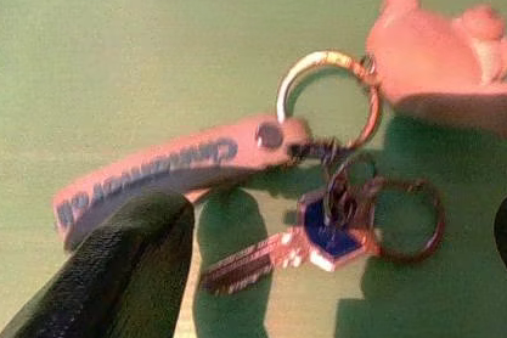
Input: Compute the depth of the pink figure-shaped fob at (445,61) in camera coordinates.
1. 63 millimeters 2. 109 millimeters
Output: 2. 109 millimeters
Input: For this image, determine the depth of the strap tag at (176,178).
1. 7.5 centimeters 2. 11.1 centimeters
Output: 2. 11.1 centimeters
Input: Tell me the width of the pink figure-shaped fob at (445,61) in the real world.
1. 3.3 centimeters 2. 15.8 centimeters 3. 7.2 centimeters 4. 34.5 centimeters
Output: 1. 3.3 centimeters
